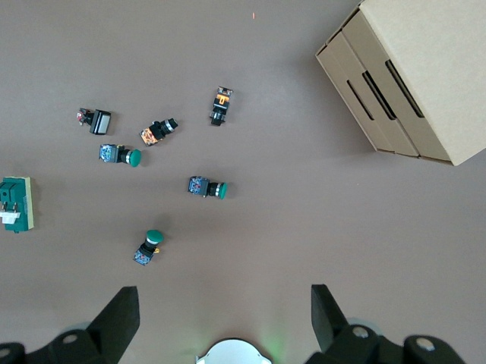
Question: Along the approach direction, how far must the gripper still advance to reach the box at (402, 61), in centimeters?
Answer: Around 21.8 centimeters to go.

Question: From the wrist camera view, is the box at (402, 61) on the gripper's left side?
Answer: No.

